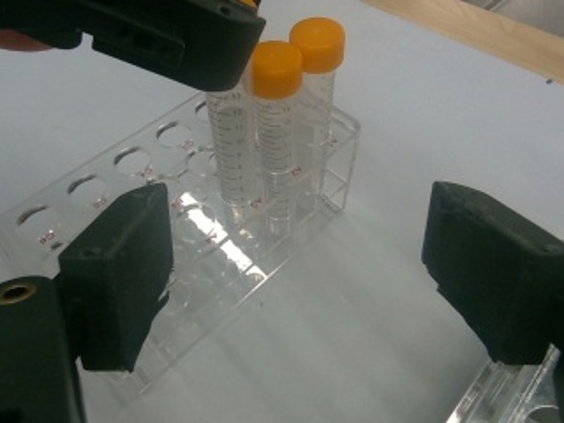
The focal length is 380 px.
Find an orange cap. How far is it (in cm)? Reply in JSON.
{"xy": [316, 34], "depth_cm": 14.1}
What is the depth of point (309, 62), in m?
0.14
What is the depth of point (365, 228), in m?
0.23
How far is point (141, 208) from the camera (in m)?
0.09
